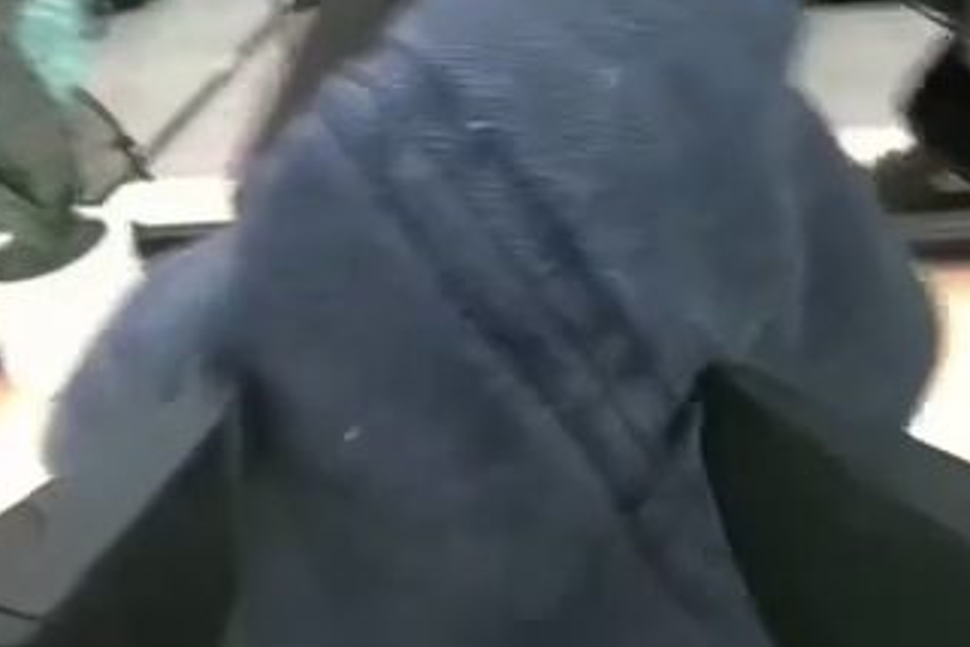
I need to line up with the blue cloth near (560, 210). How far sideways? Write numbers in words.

right eight millimetres

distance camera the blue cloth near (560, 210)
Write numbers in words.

ninety-six millimetres

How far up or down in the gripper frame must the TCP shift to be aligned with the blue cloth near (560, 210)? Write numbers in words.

up twenty-five millimetres

